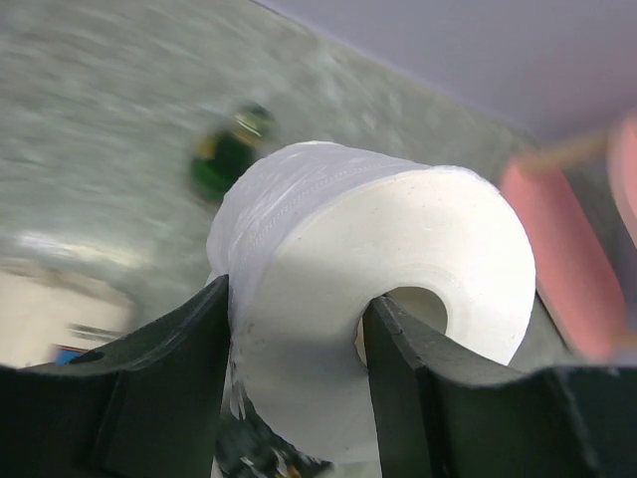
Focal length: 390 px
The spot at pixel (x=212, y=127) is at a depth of 45.3 centimetres.
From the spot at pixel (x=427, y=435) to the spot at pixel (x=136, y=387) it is 4.7 centimetres.
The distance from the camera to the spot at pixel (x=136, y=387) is 6.2 centimetres.
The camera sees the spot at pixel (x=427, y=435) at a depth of 6.0 centimetres.
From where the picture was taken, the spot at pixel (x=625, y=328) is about 70.7 centimetres away.
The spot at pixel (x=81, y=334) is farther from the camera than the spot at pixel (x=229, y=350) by 16.8 centimetres.
